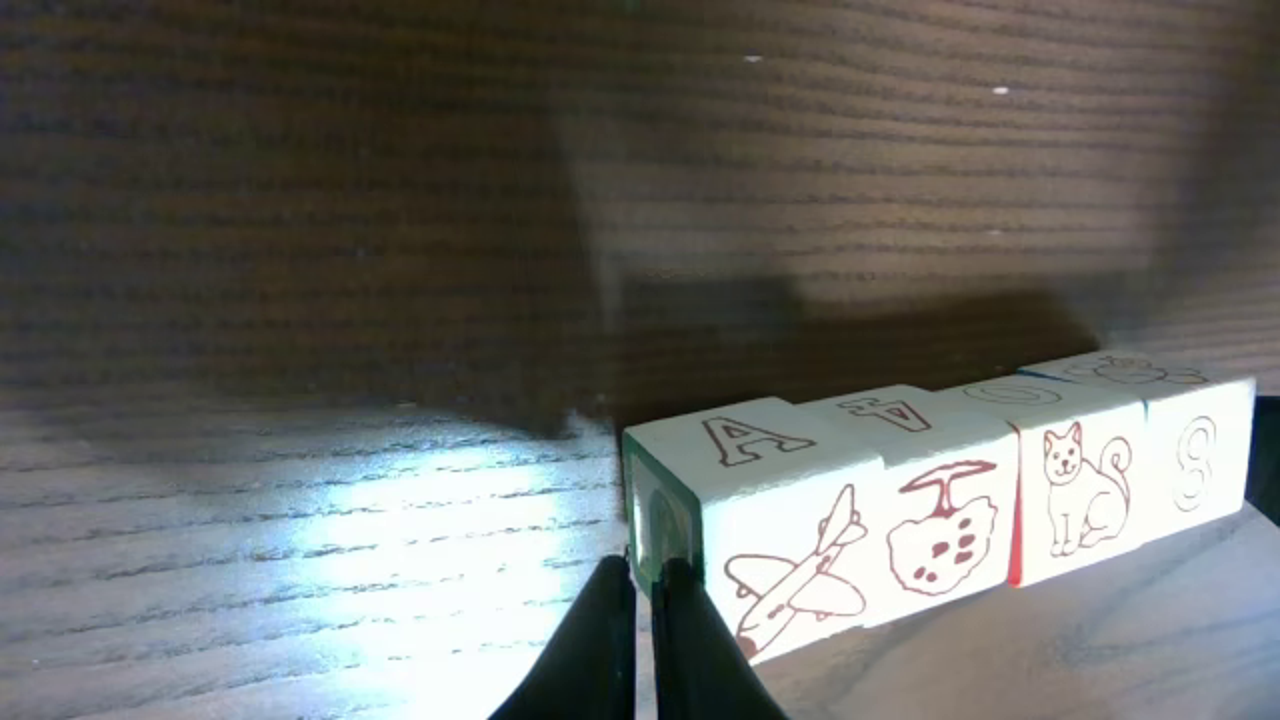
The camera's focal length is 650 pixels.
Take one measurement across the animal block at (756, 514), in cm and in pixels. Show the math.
True size ≈ 4.2 cm
Opposite edges: (746, 402), (770, 657)
Size in pixels = √((770 − 746)² + (657 − 402)²) = 256 px
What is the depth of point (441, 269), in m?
0.094
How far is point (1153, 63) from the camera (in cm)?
12.6
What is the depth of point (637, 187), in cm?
9.9
